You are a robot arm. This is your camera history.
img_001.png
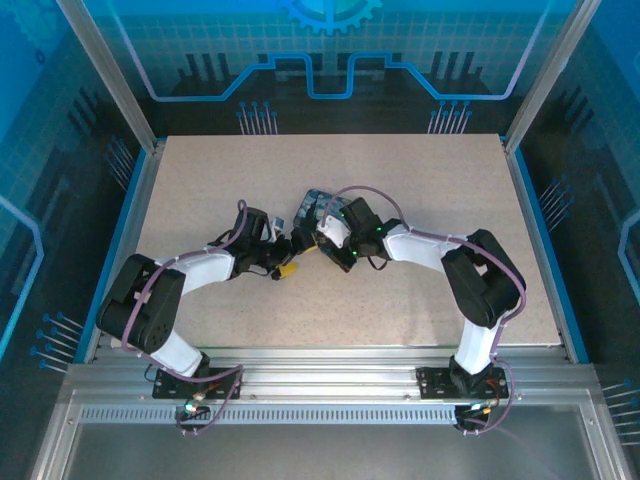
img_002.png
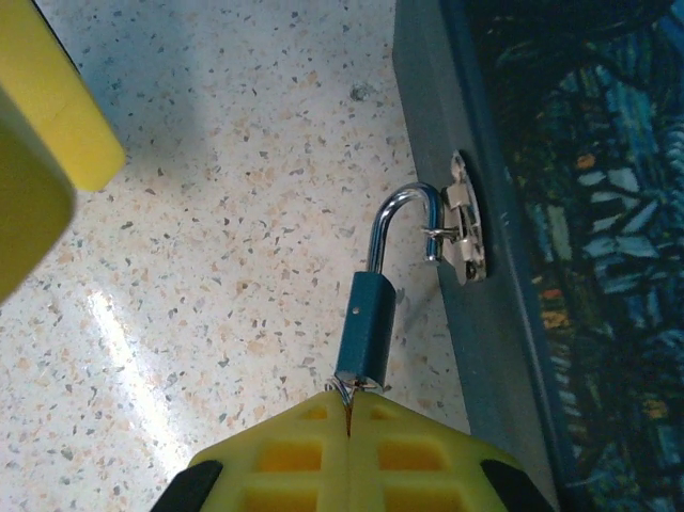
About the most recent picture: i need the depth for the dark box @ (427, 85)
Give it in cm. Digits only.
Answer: 9.4
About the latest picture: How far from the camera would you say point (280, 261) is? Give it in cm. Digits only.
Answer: 13.9
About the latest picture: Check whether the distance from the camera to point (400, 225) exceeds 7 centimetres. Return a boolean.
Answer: true
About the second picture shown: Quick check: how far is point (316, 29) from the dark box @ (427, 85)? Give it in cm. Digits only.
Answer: 7.8
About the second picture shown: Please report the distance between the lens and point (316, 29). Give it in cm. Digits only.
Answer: 15.1
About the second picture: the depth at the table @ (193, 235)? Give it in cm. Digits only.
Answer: 14.3
